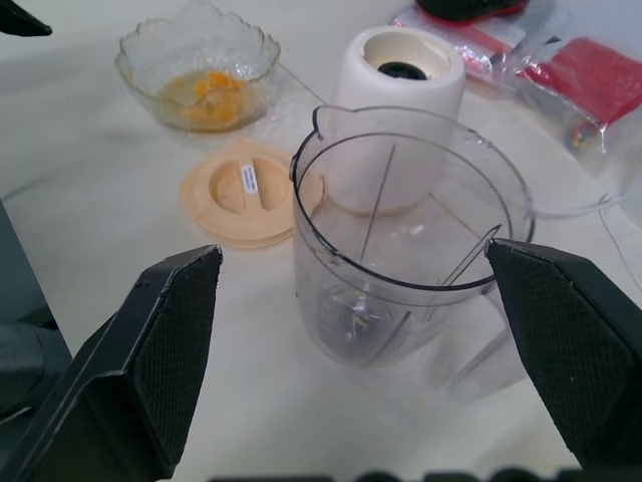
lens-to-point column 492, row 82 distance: 559 mm.
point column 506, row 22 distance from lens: 604 mm.
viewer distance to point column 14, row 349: 444 mm.
